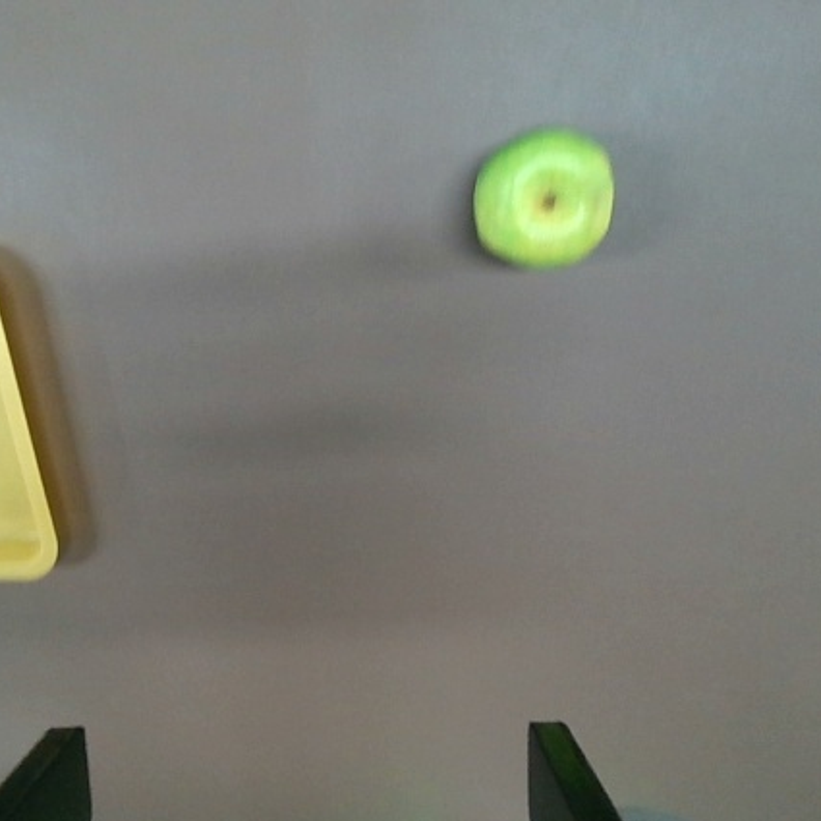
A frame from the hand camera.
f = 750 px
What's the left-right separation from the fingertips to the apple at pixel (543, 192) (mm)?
116 millimeters to the right
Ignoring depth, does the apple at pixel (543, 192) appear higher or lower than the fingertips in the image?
higher
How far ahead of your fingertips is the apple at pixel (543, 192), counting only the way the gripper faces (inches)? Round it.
~11 inches
